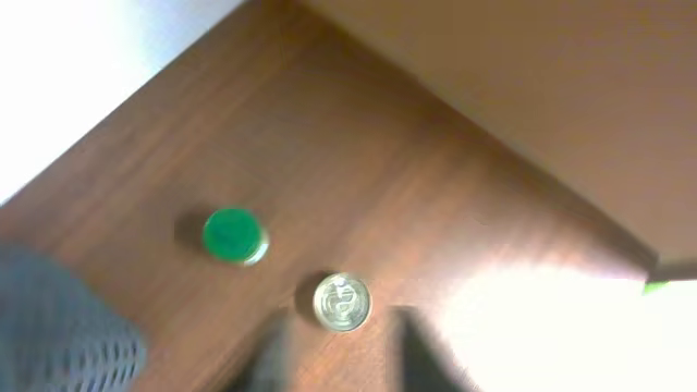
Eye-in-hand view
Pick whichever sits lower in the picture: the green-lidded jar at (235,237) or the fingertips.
In the picture, the fingertips appear lower than the green-lidded jar at (235,237).
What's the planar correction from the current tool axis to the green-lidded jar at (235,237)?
Move the gripper 13.5 cm to the left and 15.5 cm down.
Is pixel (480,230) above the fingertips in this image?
Yes.
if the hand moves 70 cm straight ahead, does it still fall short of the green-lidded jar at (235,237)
No.
